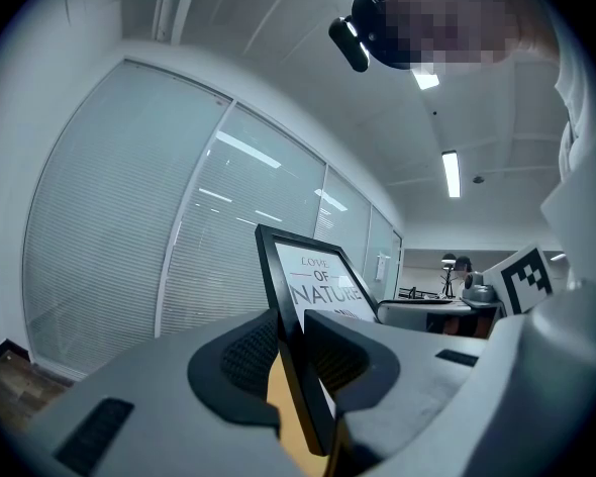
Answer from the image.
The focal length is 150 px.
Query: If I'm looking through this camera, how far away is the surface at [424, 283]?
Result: ~4.32 m.
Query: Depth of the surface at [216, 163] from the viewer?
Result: ~0.90 m.
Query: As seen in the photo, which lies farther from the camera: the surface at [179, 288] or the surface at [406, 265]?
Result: The surface at [406, 265].
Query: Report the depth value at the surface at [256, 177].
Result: ~1.09 m.
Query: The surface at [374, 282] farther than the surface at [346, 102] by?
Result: ~0.63 m.
